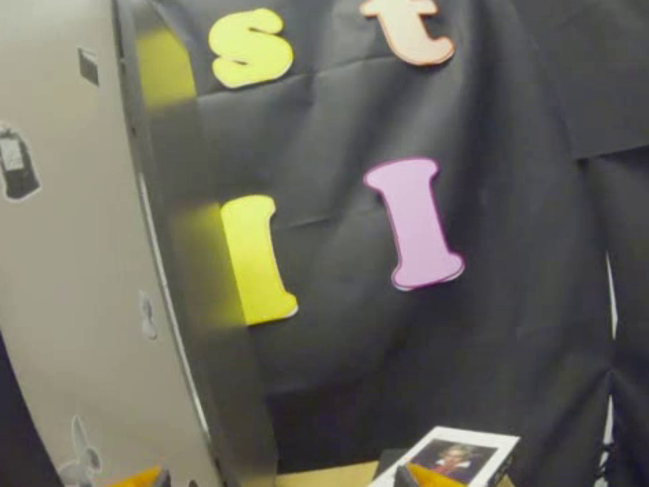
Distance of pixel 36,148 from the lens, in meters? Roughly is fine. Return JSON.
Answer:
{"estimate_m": 0.21}
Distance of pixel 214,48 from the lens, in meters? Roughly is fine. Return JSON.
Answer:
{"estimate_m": 0.96}
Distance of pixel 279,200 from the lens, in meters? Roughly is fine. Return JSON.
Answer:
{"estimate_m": 0.87}
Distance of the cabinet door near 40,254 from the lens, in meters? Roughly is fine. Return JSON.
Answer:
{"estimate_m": 0.20}
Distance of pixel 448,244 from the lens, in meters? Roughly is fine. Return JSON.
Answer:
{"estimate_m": 0.83}
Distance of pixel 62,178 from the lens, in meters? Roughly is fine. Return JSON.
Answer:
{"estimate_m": 0.24}
